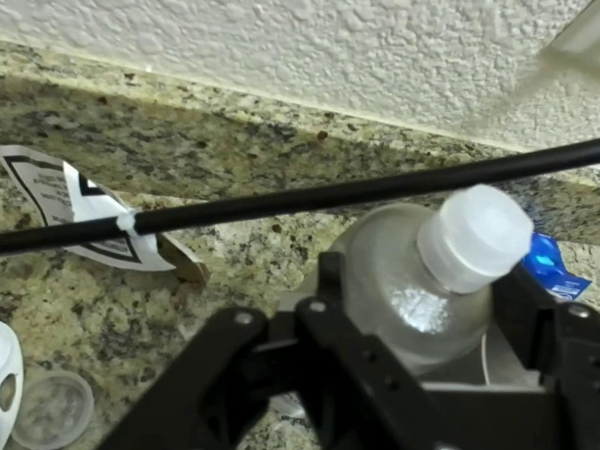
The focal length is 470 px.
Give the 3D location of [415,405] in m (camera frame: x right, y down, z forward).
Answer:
(0.020, 0.031, 0.079)

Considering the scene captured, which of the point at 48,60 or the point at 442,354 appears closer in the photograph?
the point at 442,354

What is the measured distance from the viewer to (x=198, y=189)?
0.284 m

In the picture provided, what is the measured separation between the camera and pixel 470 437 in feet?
0.251

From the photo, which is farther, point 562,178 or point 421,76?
point 562,178

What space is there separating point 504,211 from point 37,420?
0.666 feet

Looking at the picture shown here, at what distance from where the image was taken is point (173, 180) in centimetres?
27.3

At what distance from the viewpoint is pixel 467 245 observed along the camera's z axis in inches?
4.92

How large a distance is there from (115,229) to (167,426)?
0.349ft

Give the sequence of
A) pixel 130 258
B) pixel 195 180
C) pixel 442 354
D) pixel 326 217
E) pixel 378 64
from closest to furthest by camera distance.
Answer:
pixel 442 354 < pixel 130 258 < pixel 378 64 < pixel 195 180 < pixel 326 217

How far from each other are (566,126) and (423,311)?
0.223 metres

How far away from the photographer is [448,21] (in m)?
0.213

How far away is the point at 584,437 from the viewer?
0.231ft

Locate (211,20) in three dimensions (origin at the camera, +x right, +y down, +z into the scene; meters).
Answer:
(-0.037, -0.086, 0.204)

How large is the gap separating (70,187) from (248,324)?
0.343 feet

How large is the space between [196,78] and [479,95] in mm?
154

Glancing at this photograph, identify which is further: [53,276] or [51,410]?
[53,276]

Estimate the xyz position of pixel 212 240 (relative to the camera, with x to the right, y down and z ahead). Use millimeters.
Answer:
(-51, 9, 284)

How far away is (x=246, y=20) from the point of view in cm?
20.5

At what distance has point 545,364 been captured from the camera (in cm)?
12.5

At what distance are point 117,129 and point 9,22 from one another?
0.187ft

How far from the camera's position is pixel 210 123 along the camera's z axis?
0.766 feet

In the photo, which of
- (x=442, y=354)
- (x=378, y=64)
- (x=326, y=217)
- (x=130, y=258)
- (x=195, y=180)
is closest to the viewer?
(x=442, y=354)
